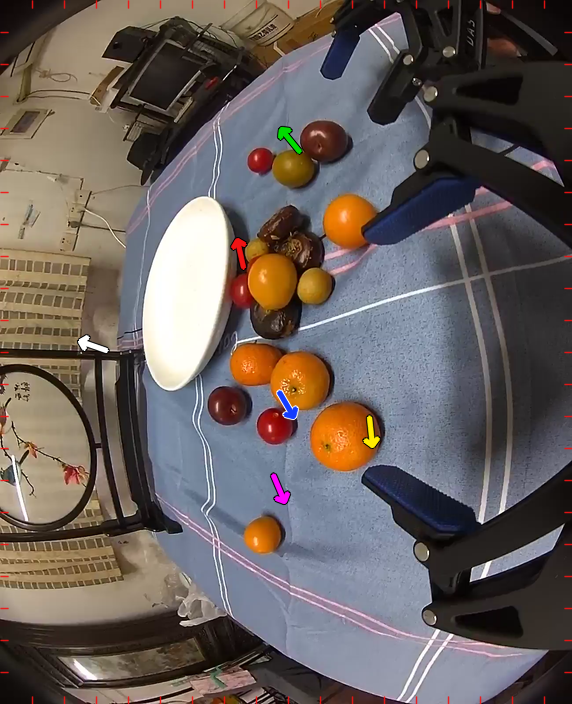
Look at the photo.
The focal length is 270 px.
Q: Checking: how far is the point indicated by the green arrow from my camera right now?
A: approximately 24.0cm
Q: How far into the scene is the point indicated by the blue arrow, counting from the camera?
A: approximately 22.1cm
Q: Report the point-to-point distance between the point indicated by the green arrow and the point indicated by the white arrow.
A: approximately 102.6cm
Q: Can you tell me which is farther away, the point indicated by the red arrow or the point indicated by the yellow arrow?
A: the point indicated by the red arrow
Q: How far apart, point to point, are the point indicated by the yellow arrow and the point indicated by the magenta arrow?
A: approximately 12.1cm
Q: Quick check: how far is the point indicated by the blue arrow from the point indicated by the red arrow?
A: approximately 19.9cm
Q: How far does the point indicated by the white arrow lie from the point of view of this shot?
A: approximately 83.0cm
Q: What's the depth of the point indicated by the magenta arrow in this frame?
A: approximately 22.4cm
